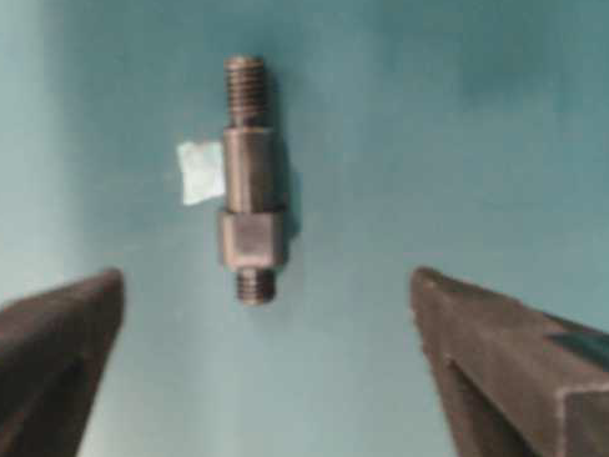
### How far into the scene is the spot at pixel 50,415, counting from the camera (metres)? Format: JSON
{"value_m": 0.127}

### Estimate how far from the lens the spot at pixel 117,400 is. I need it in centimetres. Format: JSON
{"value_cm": 24.0}

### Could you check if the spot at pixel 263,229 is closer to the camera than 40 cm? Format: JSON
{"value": true}

